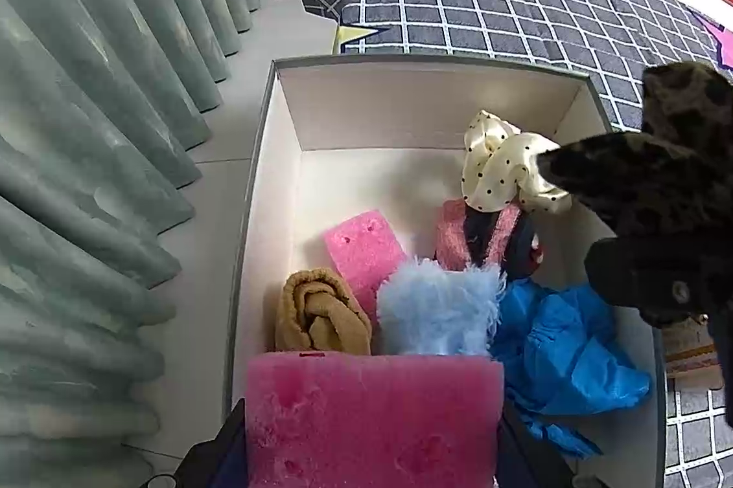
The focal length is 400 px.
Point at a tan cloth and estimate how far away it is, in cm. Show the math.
Position in the image: (319, 310)
Edges: (278, 308), (364, 312)
Apparent size = √((364 - 278)² + (312 - 308)²) = 86 px
Actual size ≈ 4.4 cm
Distance from the camera = focal length × actual size / apparent size = 400 × 4.4 / 86 = 20.5 cm
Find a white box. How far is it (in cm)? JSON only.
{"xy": [355, 133], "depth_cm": 27.4}
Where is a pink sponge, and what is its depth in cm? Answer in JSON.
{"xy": [348, 436], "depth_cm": 9.8}
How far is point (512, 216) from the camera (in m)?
0.224
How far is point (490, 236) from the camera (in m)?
0.226
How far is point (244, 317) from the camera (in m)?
0.176
